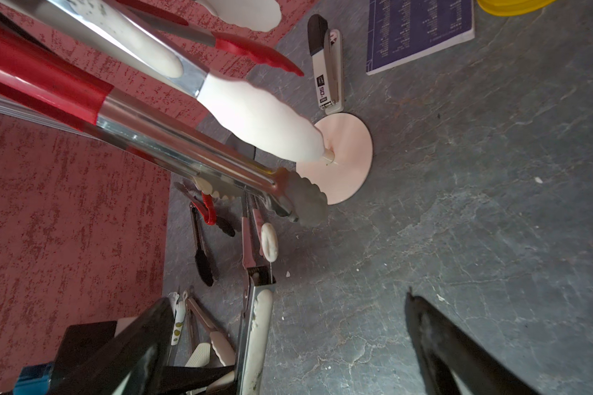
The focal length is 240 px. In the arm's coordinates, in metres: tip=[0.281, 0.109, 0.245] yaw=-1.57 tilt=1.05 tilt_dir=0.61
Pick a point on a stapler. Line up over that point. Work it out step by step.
Stapler: pixel (327, 68)
Going straight down, the gripper lands at: (444, 285)
Gap right in the image ≈ -0.096 m
Gap up in the image ≈ 0.289 m
Image right, in the arm's axes = (cos(yaw), sin(yaw)) = (cos(-1.57), sin(-1.57)) = (0.001, -1.000)
Image up, in the arm's axes = (-sin(yaw), cos(yaw)) = (1.000, 0.001)
Move = gap right × image right + gap up × image up = -0.096 × (0.001, -1.000) + 0.289 × (1.000, 0.001) = (0.289, 0.096) m
New position = tip + move = (0.281, 0.109) + (0.289, 0.096) = (0.570, 0.205) m
Distance to move = √(0.289² + 0.096²) = 0.305 m
Lined up to begin with (within 0.02 m)? 0.305 ≥ 0.02, so no
